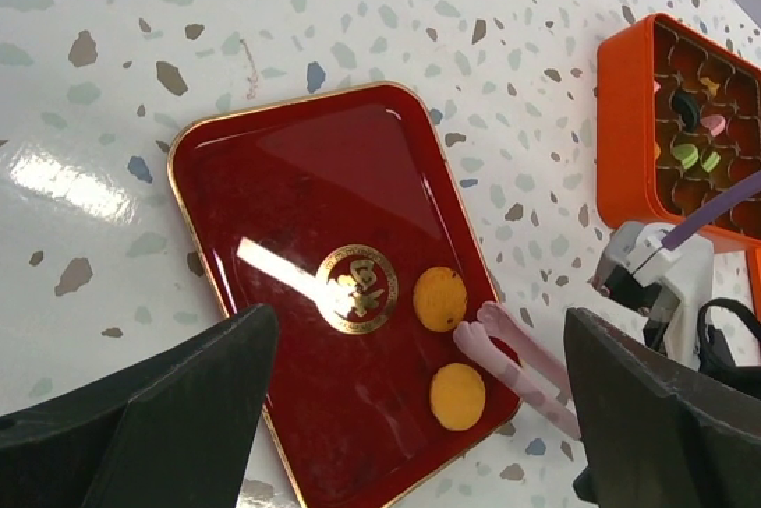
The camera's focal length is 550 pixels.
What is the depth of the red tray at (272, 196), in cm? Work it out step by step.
Real size ≈ 24.0 cm
Edge pixels: (281, 104), (430, 474)
Size in the image = √((430 − 281)² + (474 − 104)²) = 399 px
Distance = focal length × real size ÷ size in the image = 550 × 24.0 ÷ 399 = 33.1 cm
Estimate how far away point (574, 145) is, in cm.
46.6
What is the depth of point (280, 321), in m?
0.313
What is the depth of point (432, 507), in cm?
34.5
